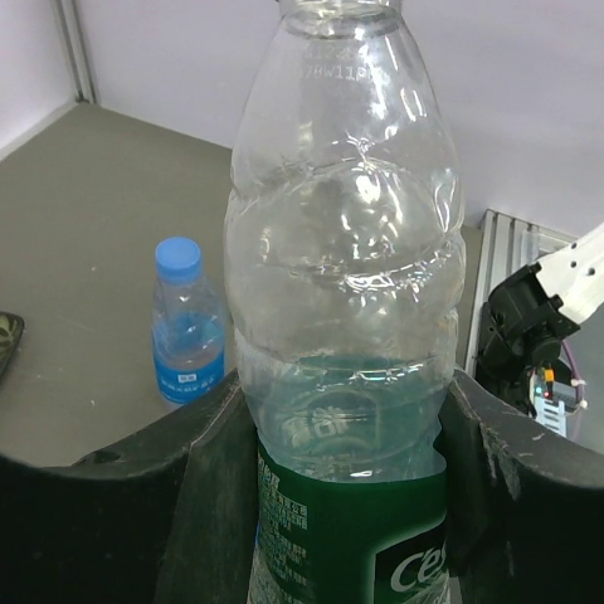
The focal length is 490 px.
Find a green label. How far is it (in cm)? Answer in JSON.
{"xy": [337, 544], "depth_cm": 10.0}
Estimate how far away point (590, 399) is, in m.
0.618
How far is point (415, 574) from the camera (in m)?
0.106
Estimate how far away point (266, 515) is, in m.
0.111
